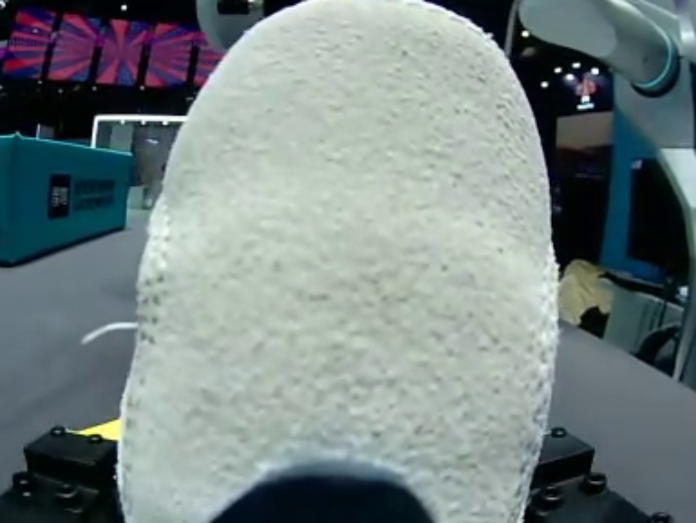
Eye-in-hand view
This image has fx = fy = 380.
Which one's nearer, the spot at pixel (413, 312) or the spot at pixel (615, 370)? spot at pixel (413, 312)
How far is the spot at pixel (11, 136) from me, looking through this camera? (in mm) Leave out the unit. 266
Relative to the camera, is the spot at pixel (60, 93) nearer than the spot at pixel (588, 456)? Nope
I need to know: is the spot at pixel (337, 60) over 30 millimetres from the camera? Yep
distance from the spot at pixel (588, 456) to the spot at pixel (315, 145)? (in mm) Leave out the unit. 90
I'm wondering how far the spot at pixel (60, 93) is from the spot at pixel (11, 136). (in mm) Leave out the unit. 5498
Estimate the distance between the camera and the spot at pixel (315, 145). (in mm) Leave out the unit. 54
